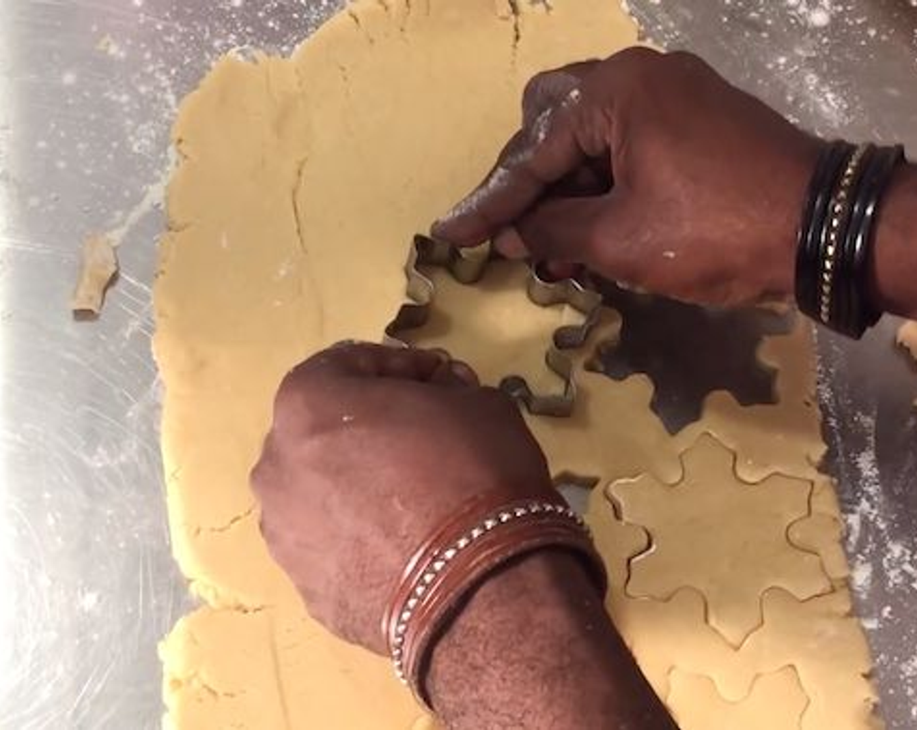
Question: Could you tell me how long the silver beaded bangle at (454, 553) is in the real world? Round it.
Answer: Best guess, 7 centimeters.

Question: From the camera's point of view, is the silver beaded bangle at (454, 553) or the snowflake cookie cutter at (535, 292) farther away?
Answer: The farther one is the snowflake cookie cutter.

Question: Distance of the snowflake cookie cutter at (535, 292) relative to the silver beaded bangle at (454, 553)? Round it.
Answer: Close to 19 centimeters.

